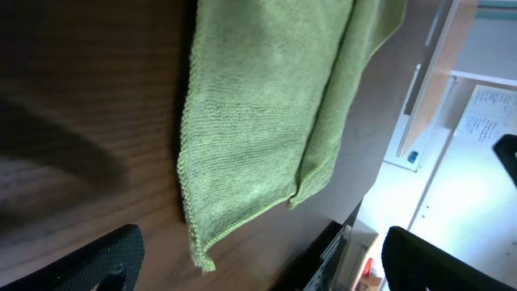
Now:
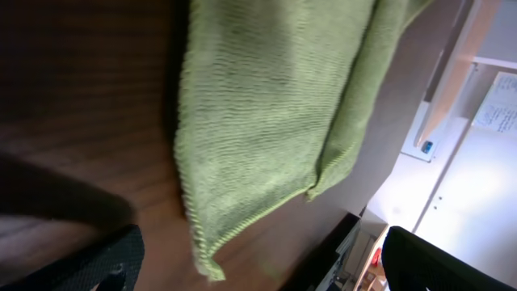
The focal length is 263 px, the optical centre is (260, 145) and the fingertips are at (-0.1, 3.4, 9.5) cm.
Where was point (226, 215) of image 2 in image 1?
[216, 219]
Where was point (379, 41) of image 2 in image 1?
[345, 71]
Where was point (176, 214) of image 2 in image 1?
[175, 218]
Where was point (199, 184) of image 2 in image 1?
[195, 193]
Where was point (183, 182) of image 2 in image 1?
[183, 191]
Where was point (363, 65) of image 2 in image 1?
[333, 91]
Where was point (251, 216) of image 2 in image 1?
[238, 220]
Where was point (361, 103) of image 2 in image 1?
[332, 122]
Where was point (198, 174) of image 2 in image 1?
[193, 185]
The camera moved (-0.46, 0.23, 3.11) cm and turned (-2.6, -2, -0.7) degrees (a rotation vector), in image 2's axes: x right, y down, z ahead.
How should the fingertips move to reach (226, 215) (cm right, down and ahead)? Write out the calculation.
Match in image 1: (216, 219)
Lens distortion: small, but there's too little parallax to triangulate reliably
Estimated depth ≈ 14.2 cm
Right of the camera = (x - centre x) × depth / focal length = (226 - 260) × 14.2 / 263 = -1.8 cm
Down from the camera = (y - centre y) × depth / focal length = (215 - 145) × 14.2 / 263 = 3.8 cm
Offset = (right, down, depth) - fingertips = (-1.8, 3.8, 14.2) - (-0.1, 3.4, 9.5) = (-1.7, 0.4, 4.7) cm
Is that point where the fingertips would close? no
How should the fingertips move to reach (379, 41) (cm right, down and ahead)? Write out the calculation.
Match in image 1: (345, 71)
Lens distortion: small
Corrected for the turn = (345, 71) rotated by (2.6, 2, 0.7) degrees = (358, 58)
Shift in x = 358 - 379 = -21 px
Pixels from centre = 358 - 260 = 98 px
Depth = (focal length × move right - pixels from centre × move ahead) / shift = (263 × (-0.46) - 98 × 3.11) / (-21) = (-120.98 - 304.78) / (-21) = -425.76 / (-21) = 20.3 cm
Right of the camera = (x - centre x) × depth / focal length = (379 - 260) × 20.3 / 263 = 9.2 cm
Down from the camera = (y - centre y) × depth / focal length = (41 - 145) × 20.3 / 263 = -8.0 cm
Offset = (right, down, depth) - fingertips = (9.2, -8.0, 20.3) - (-0.1, 3.4, 9.5) = (9.3, -11.4, 10.8) cm
Is that point where the fingertips would close? no
